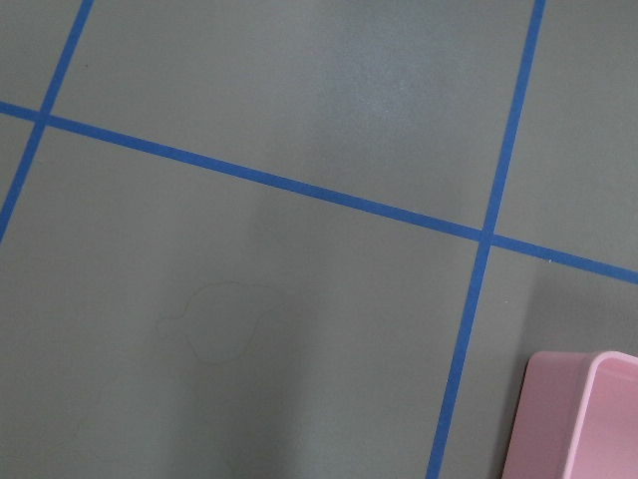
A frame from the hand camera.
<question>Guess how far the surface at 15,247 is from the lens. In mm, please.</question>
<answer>389</answer>
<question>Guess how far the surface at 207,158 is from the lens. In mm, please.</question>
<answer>400</answer>
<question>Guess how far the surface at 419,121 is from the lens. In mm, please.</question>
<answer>406</answer>
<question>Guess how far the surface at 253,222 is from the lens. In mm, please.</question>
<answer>393</answer>
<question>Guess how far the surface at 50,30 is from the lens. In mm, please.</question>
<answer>414</answer>
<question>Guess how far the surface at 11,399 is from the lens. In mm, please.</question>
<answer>373</answer>
